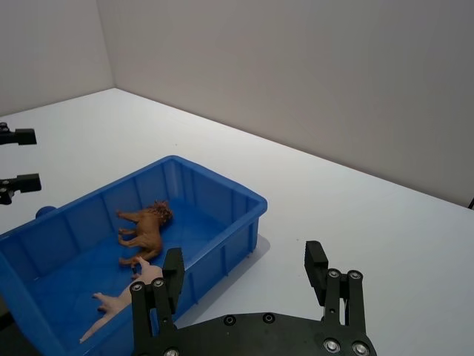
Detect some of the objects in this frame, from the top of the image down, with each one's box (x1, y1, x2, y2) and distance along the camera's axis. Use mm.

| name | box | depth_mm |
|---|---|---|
| blue plastic bin | [0, 156, 267, 356] | 338 |
| brown lion figurine | [116, 201, 173, 267] | 371 |
| blue round object | [36, 205, 56, 218] | 371 |
| pink animal figurine | [79, 257, 163, 343] | 279 |

